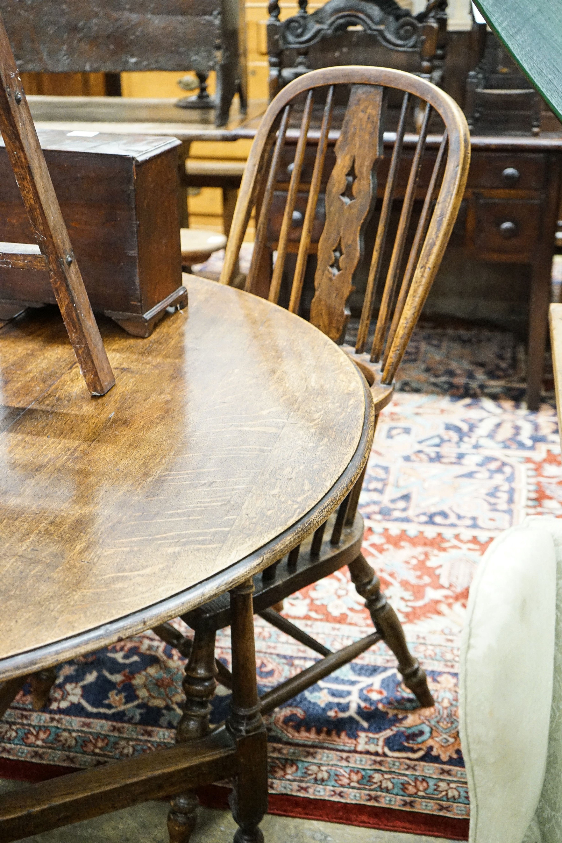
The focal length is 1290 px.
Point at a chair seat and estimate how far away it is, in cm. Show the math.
Pixel: (286, 576)
Endpoints: (191, 627), (363, 531)
Size in pixels = √((363 − 191)² + (627 − 531)²) = 197 px
Real size ≈ 33.6 cm
Depth = focal length × real size / size in pixels = 1290 × 33.6 / 197 = 220.0 cm
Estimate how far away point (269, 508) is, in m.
1.743
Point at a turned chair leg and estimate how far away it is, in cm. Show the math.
Pixel: (389, 630)
Endpoints: (355, 559), (428, 706)
Size in pixels = √((428 − 355)² + (706 − 559)²) = 164 px
Real size ≈ 31.6 cm
Depth = focal length × real size / size in pixels = 1290 × 31.6 / 164 = 248.6 cm
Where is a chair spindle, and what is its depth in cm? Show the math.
Pixel: (398, 242)
Endpoints: (373, 361), (429, 105)
Size in pixels = √((429 − 373)² + (361 − 105)²) = 262 px
Real size ≈ 49.4 cm
Depth = focal length × real size / size in pixels = 1290 × 49.4 / 262 = 243.2 cm
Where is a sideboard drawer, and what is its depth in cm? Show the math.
Pixel: (507, 171)
Endpoints: (468, 170), (545, 172)
Size in pixels = √((545 − 468)² + (172 − 170)²) = 77 px
Real size ≈ 21.5 cm
Depth = focal length × real size / size in pixels = 1290 × 21.5 / 77 = 360.2 cm
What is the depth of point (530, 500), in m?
3.278
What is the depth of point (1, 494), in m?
1.762
